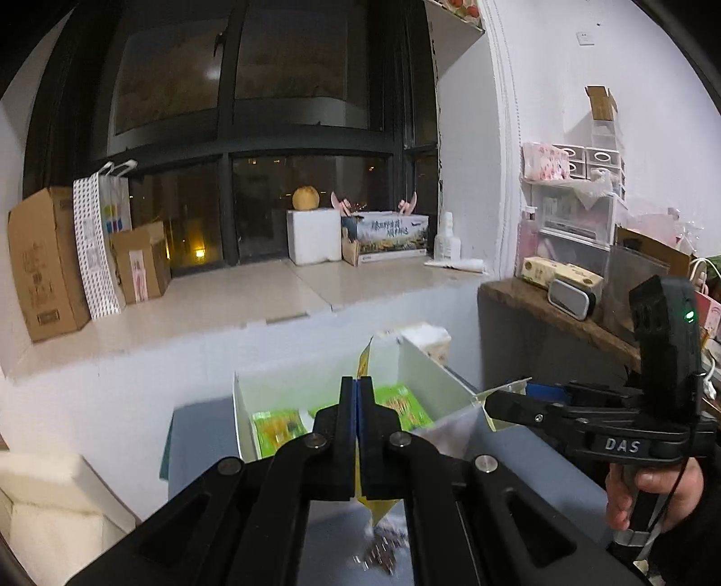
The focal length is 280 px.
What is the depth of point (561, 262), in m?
0.73
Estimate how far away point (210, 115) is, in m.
0.70
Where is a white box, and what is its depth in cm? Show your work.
Pixel: (314, 232)
Edges: (288, 238), (340, 235)
Size in pixels = √((340 - 288)² + (238 - 235)²) = 52 px
True size ≈ 17.5 cm
Depth = focal length × true size / size in pixels = 280 × 17.5 / 52 = 94.2 cm
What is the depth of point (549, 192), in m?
0.72
